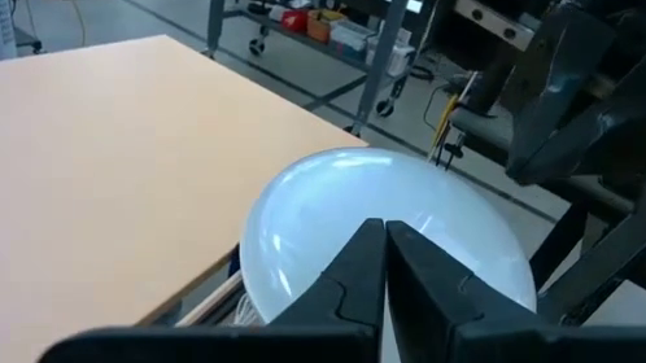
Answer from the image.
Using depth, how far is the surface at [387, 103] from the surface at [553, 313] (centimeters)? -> The distance is about 225.3 cm.
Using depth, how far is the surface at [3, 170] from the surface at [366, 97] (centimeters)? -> The distance is about 187.8 cm.
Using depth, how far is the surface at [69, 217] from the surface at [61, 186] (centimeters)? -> The distance is about 7.4 cm.
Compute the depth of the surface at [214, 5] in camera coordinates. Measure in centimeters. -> About 254.0 cm from the camera.
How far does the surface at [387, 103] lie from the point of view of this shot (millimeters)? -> Close to 2641 mm.
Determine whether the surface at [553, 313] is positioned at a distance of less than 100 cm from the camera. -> yes
